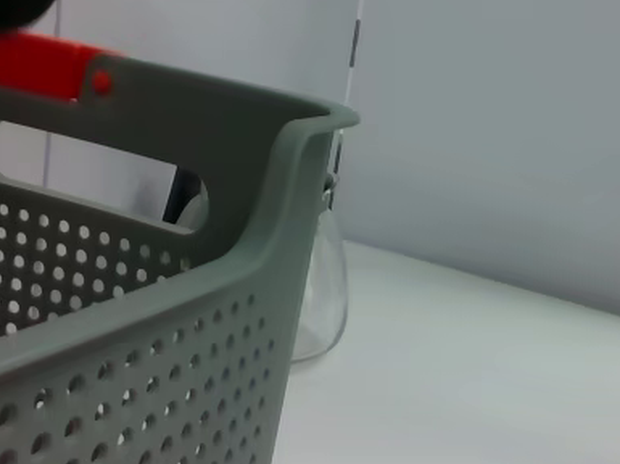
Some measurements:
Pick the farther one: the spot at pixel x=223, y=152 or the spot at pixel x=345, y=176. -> The spot at pixel x=345, y=176
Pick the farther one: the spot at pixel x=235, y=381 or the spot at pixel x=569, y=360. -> The spot at pixel x=569, y=360
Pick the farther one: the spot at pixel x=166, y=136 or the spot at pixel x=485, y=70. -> The spot at pixel x=485, y=70
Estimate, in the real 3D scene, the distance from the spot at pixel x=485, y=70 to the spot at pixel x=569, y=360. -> 293 mm
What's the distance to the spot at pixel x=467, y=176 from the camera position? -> 903 mm
